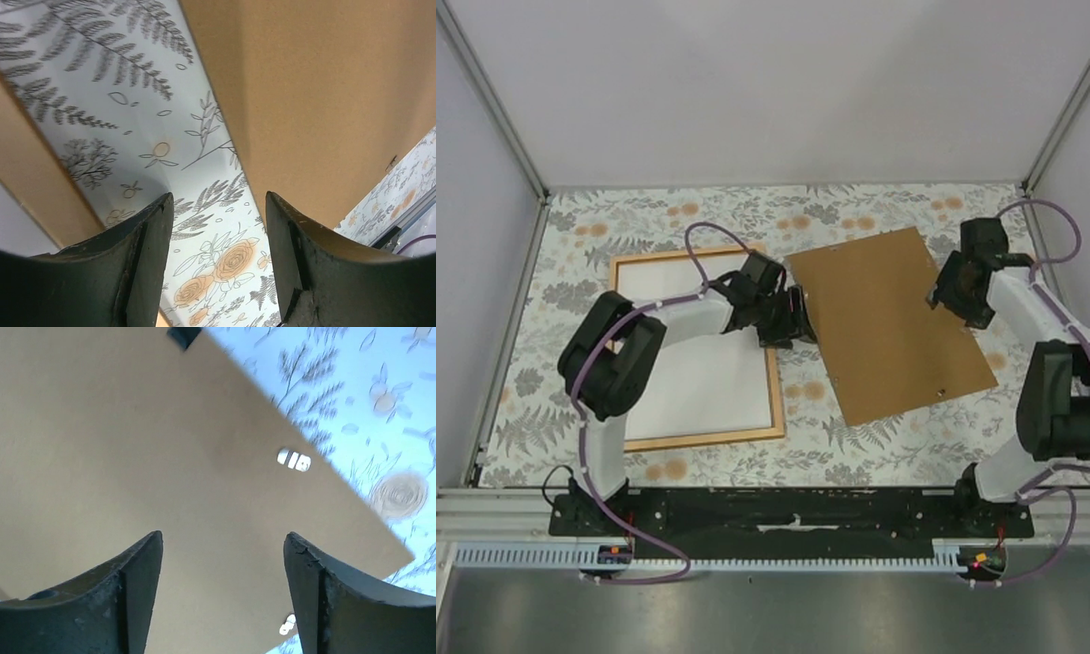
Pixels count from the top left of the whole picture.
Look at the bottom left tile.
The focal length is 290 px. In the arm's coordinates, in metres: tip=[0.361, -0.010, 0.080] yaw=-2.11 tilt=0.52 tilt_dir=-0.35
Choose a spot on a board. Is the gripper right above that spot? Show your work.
Board: pixel (137, 473)
Spot straight below the gripper: (232, 493)
Error right in the picture: about -0.070 m
Error up in the picture: about 0.013 m
Picture right, in the arm's axes = (cos(yaw), sin(yaw)) = (cos(-2.11), sin(-2.11)) = (-0.513, -0.858)
Picture up, in the arm's axes = (-sin(yaw), cos(yaw)) = (0.858, -0.513)
Move = error right * picture right + error up * picture up = -0.070 * (-0.513, -0.858) + 0.013 * (0.858, -0.513) = (0.047, 0.053) m
New position = tip + move = (0.361, -0.010) + (0.047, 0.053) = (0.408, 0.043) m
Distance to move = sqrt(0.047^2 + 0.053^2) = 0.071 m
Lined up (within 0.02 m)? 0.071 >= 0.02, so no
